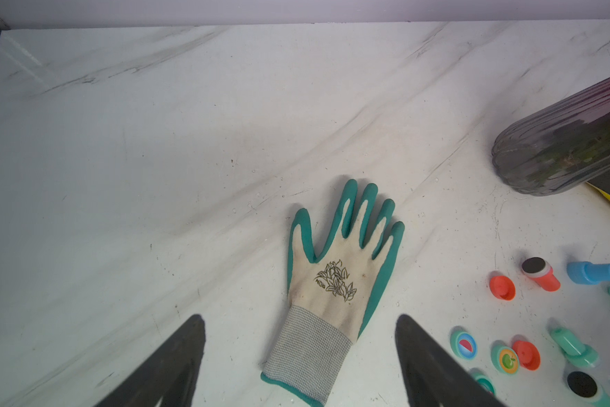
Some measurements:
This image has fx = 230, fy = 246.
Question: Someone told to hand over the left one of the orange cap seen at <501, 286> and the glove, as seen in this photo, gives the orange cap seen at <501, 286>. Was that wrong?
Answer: yes

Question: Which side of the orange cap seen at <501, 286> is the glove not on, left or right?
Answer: right

